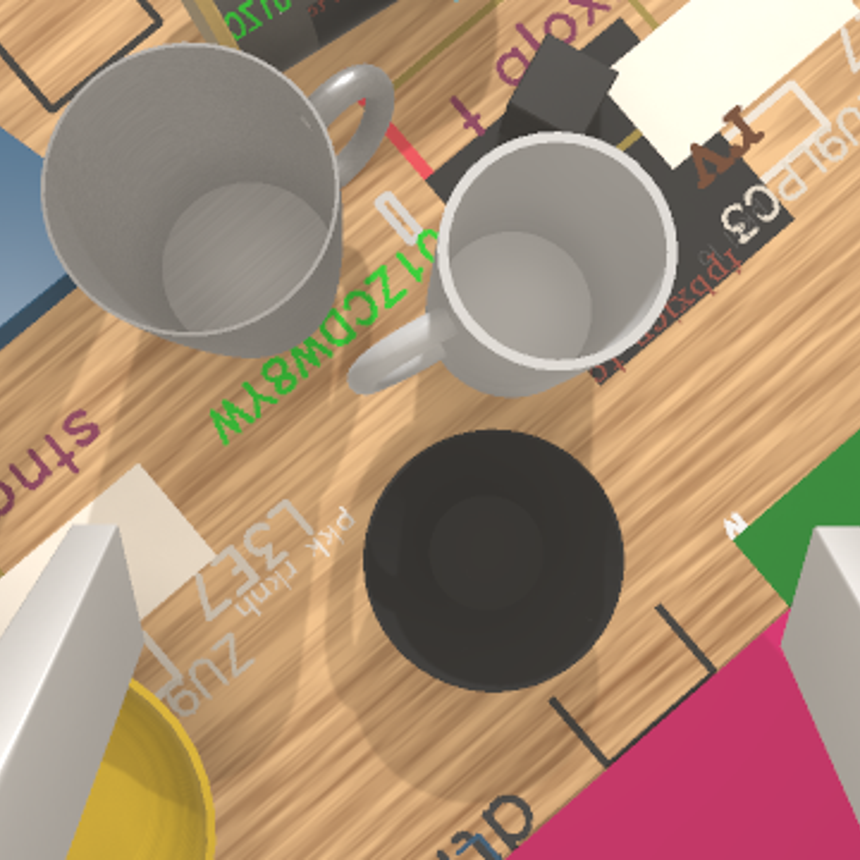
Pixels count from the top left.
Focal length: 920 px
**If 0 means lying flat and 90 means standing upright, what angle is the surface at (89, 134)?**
88 degrees

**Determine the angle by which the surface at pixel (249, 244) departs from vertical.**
90 degrees

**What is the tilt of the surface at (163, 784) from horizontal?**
31 degrees

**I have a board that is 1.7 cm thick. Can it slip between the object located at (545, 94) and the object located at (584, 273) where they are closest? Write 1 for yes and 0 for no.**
1

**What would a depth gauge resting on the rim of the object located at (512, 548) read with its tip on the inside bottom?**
2.8 cm

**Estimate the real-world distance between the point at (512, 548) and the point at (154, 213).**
18.6 cm

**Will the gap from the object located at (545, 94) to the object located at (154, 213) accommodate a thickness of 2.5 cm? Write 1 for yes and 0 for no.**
1

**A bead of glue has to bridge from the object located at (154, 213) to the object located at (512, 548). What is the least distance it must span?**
6.0 cm

